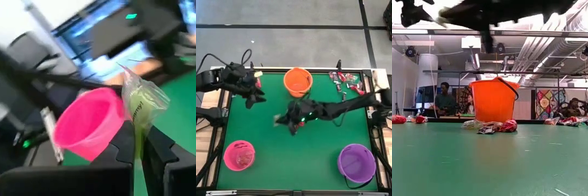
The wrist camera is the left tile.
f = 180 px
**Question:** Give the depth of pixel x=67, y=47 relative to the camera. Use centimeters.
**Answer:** approximately 333.0 centimeters

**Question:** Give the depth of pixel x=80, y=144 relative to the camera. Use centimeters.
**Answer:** approximately 29.8 centimeters

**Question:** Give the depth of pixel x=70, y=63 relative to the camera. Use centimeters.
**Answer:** approximately 340.2 centimeters

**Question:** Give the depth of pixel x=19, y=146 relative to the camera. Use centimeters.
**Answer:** approximately 67.0 centimeters

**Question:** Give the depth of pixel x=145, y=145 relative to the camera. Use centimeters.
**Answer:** approximately 8.2 centimeters

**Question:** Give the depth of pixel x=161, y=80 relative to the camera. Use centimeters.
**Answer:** approximately 45.6 centimeters

